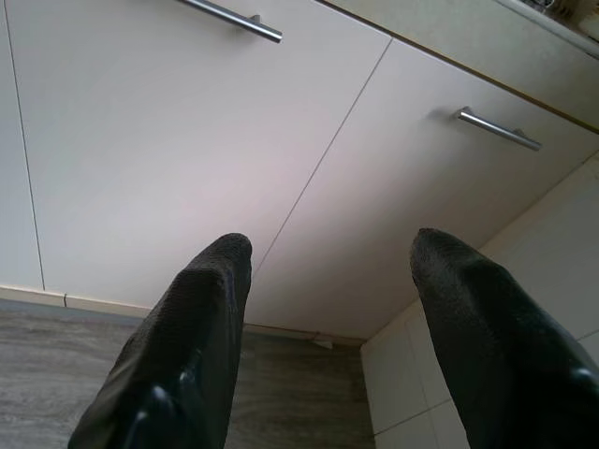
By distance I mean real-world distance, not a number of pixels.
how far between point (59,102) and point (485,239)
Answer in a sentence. Measured in 3D, the distance from point (59,102) to point (485,239) is 71.1 cm.
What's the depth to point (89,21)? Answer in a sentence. Along the camera's viewing axis, point (89,21) is 39.3 cm out.
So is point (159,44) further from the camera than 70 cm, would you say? No
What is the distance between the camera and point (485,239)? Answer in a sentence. The range from the camera to point (485,239) is 70.8 cm.
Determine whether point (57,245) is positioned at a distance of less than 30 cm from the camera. No
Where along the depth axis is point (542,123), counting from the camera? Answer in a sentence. In camera coordinates, point (542,123) has a depth of 51.6 cm.
